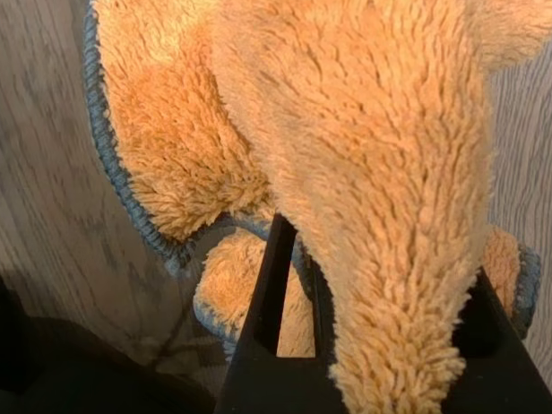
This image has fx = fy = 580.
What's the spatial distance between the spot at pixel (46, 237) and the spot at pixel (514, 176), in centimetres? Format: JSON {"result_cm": 40.8}
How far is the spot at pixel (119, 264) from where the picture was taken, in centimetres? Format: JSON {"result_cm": 53.3}
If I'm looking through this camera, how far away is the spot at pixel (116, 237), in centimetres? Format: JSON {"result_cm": 52.2}
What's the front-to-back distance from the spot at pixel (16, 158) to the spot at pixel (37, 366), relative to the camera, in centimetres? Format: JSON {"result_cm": 7.9}
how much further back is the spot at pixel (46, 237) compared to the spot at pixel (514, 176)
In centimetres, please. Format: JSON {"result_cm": 8.2}
